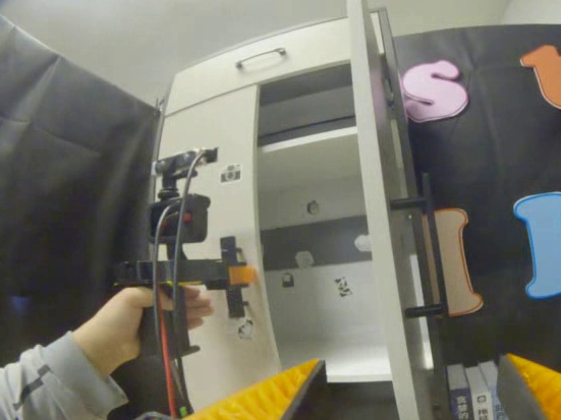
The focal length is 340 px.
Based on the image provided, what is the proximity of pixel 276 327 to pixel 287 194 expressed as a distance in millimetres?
430

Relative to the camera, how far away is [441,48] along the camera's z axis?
2.829 feet

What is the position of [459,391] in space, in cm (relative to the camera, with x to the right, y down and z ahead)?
(28.9, 37.7, 43.7)

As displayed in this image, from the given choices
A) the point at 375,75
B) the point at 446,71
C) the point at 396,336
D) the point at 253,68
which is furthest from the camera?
the point at 446,71

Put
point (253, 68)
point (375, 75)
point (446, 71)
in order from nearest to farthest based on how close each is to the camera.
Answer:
point (375, 75)
point (253, 68)
point (446, 71)

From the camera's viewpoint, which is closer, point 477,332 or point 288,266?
point 477,332

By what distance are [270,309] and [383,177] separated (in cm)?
76.8

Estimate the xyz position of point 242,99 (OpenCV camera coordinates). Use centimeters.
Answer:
(-8.7, -23.6, 60.2)

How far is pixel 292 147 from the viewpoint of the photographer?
1.930 feet

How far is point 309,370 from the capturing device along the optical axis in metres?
0.142

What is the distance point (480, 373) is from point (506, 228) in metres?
0.434

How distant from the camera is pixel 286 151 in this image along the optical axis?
0.605 metres

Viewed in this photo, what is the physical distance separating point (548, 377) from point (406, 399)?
0.134m

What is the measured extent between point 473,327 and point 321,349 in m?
0.407

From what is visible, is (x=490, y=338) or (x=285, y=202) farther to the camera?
(x=285, y=202)

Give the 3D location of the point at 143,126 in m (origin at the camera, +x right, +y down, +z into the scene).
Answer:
(-0.575, -0.360, 1.189)

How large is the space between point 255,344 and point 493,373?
47.3 cm

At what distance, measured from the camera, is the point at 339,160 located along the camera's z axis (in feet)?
2.238

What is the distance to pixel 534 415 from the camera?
2.61 inches

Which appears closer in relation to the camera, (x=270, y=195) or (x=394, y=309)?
(x=394, y=309)

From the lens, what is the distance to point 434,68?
85.6cm

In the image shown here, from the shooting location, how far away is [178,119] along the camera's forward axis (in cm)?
63.5

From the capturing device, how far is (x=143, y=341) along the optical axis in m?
0.337
